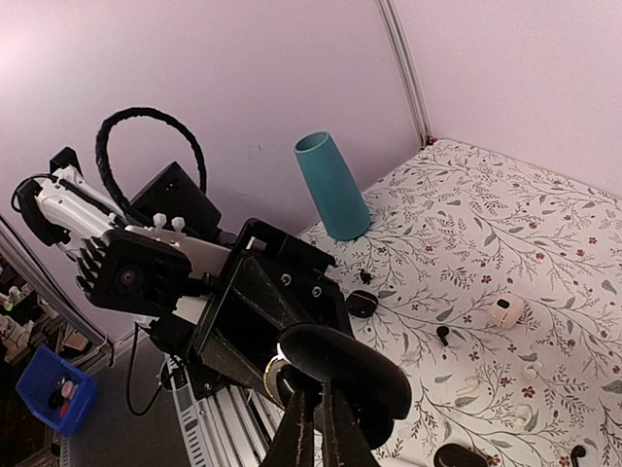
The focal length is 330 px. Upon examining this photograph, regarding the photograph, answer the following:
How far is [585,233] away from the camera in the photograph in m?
0.436

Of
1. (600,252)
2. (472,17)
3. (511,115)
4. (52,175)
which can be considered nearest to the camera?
(52,175)

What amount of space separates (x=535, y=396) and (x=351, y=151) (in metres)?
0.672

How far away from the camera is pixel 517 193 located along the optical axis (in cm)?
57.8

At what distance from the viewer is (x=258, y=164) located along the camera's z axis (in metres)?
0.719

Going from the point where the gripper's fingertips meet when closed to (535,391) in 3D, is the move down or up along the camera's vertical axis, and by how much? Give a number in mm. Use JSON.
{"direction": "down", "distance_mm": 147}

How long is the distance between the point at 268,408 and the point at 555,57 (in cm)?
76.7

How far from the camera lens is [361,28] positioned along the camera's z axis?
693 mm

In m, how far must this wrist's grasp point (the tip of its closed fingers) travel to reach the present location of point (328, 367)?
0.012

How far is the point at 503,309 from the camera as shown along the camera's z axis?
1.307 feet

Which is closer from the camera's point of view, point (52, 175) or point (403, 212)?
point (52, 175)

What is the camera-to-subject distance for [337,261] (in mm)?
644

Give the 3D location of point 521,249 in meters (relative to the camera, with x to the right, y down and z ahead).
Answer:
(0.353, 0.030, 0.482)

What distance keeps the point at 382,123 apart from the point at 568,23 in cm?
52.8

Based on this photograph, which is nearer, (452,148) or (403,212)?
(403,212)

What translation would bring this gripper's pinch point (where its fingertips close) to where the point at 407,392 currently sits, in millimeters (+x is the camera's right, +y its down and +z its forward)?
(29, -1, 0)

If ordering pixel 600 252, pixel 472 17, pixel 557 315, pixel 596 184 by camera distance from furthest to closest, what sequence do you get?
pixel 472 17 → pixel 596 184 → pixel 600 252 → pixel 557 315

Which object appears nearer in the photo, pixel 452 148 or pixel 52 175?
pixel 52 175

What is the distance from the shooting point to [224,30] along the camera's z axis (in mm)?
568

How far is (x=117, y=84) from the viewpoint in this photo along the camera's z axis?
1.695 feet

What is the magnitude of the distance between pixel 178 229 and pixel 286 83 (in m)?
0.595

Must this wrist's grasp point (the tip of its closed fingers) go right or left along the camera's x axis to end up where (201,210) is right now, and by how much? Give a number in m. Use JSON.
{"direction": "left", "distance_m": 0.085}

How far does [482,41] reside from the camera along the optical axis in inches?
21.38

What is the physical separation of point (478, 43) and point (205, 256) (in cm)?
68.5

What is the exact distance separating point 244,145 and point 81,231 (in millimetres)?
436

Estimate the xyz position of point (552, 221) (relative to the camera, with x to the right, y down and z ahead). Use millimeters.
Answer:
(434, -18, 490)

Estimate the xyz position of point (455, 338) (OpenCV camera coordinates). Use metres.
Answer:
(0.203, 0.151, 0.425)
